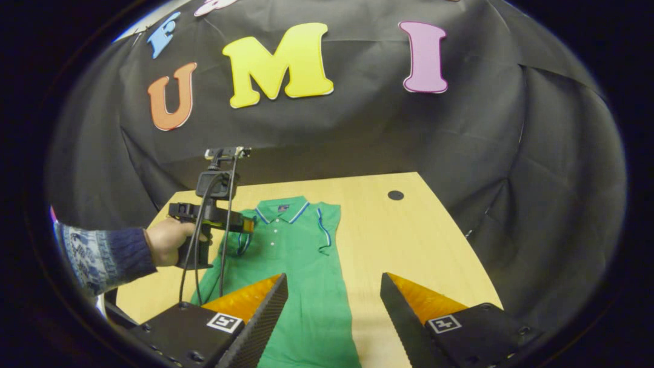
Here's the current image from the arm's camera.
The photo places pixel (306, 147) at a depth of 63.8 cm.
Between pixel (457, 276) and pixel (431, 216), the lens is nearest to pixel (457, 276).
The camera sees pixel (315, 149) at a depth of 64.7 cm.
